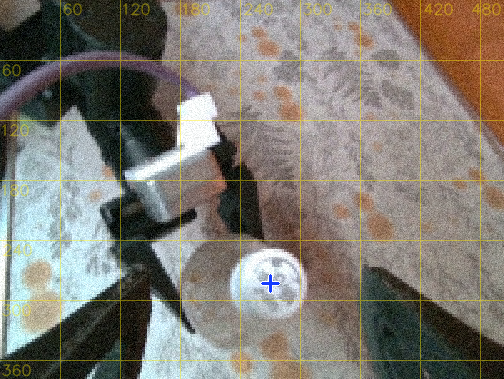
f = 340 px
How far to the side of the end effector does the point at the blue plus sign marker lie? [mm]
7 right
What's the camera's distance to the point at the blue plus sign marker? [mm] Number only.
139
